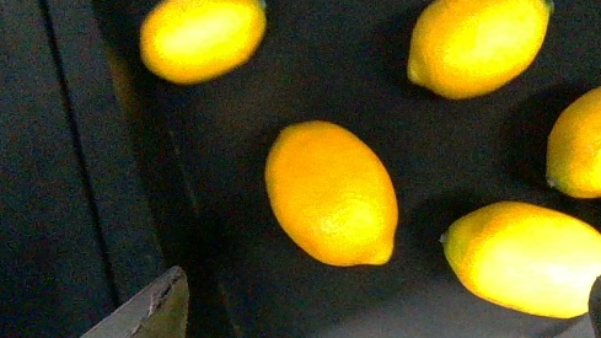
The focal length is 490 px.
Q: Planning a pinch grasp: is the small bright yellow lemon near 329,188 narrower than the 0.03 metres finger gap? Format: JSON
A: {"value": false}
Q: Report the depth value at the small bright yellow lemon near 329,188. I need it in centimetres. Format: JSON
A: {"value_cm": 23.8}
